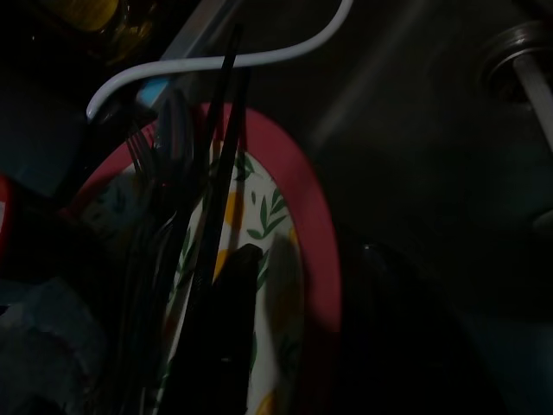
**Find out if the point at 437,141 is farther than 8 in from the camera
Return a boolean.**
true

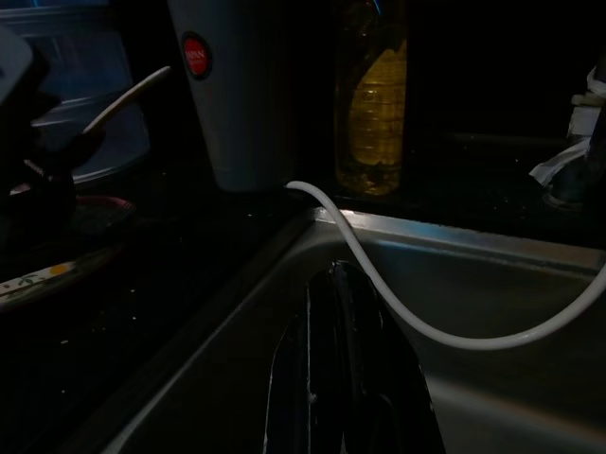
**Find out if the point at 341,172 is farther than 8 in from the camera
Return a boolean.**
true

